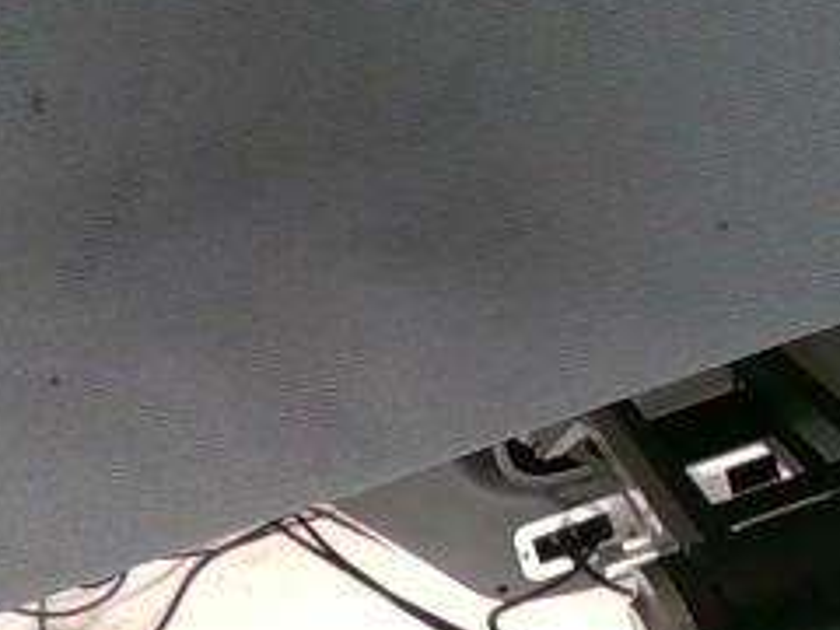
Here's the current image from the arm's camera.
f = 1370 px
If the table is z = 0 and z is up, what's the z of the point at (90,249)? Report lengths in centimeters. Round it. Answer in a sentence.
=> Its height is 0cm.
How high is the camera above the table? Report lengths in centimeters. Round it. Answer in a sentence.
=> The camera is at 18cm.
